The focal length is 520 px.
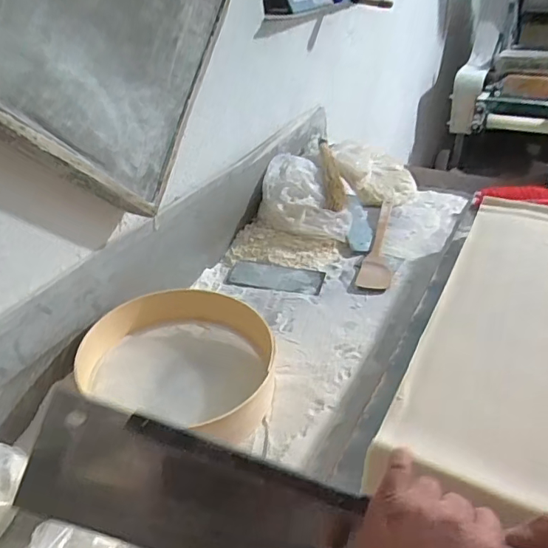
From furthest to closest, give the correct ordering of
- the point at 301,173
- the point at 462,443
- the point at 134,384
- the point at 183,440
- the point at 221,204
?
the point at 301,173 → the point at 221,204 → the point at 134,384 → the point at 462,443 → the point at 183,440

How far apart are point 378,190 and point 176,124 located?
72.4 cm

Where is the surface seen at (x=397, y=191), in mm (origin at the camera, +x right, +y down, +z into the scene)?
(344, -229, 1439)

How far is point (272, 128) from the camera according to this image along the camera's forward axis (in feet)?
4.887

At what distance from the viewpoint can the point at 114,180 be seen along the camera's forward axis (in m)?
0.748

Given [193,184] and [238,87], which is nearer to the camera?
[193,184]

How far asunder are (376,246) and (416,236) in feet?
0.368

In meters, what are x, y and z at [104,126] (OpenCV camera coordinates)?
(-0.237, -0.206, 0.727)

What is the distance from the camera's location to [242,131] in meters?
1.362

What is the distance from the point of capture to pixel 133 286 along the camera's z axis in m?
0.941

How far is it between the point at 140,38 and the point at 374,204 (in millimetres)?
833

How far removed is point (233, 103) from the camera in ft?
4.077

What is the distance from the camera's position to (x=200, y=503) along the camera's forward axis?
0.332m

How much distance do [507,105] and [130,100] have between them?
213.6 cm

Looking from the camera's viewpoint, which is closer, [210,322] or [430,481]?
[430,481]

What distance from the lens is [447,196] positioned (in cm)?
145.2

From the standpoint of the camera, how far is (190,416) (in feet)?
2.619

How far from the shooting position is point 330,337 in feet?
3.099

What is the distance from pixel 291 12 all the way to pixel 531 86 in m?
1.773

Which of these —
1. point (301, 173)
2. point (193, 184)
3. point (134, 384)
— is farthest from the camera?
point (301, 173)

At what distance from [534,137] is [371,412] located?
2.244 metres

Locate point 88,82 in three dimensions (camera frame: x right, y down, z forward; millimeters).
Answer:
(-244, -253, 685)
